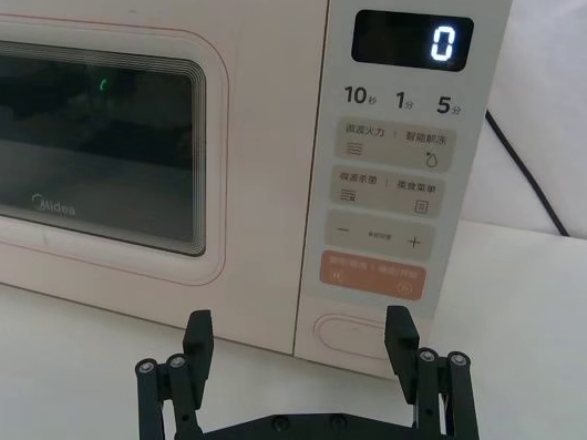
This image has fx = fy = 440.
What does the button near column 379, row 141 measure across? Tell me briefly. roughly 2 cm
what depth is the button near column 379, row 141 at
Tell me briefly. 22 cm.
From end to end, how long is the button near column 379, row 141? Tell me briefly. About 6 cm.
